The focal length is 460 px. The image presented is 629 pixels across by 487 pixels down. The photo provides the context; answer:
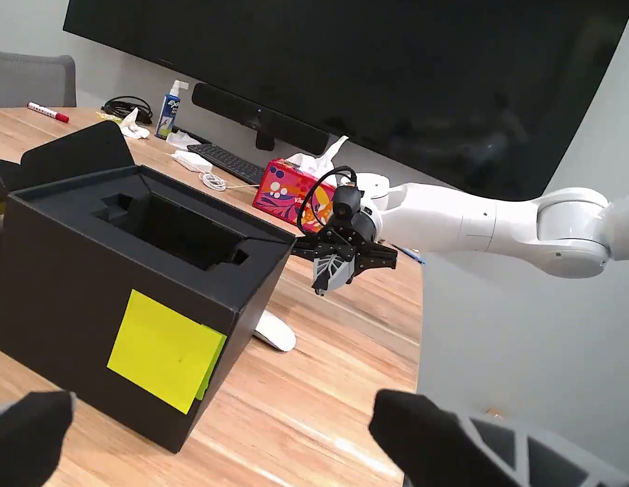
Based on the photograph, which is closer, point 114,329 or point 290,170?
point 114,329

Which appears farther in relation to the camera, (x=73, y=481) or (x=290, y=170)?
(x=290, y=170)

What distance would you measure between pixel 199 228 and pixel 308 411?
23.5 cm

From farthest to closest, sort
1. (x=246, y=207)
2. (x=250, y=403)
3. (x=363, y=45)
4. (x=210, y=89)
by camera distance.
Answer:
1. (x=210, y=89)
2. (x=363, y=45)
3. (x=246, y=207)
4. (x=250, y=403)

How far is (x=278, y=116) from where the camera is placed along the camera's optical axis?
4.744ft

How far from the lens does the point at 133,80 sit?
1603mm

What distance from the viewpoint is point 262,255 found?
1.482 feet

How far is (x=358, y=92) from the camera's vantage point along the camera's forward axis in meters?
1.39

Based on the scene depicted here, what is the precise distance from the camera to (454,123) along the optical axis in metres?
1.36

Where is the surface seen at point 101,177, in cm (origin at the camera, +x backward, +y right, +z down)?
(-44.9, -21.8, -7.3)

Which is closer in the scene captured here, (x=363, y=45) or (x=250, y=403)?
(x=250, y=403)

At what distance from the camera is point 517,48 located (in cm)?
127.5

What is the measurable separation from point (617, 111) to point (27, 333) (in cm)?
159.0

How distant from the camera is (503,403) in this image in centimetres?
168.7

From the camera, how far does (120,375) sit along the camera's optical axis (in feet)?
1.13

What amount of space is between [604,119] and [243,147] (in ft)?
3.65

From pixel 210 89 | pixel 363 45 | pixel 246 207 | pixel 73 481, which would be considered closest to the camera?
pixel 73 481

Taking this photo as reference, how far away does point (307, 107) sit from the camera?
4.677 ft

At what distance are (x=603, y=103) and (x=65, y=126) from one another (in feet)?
4.99

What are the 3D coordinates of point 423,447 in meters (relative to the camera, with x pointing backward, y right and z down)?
(-0.090, 0.022, 0.040)

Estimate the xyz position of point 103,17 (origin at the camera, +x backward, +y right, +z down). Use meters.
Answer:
(-1.450, -0.697, -0.791)

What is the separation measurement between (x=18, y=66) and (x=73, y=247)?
1162 mm

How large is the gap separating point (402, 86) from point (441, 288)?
2.220 feet
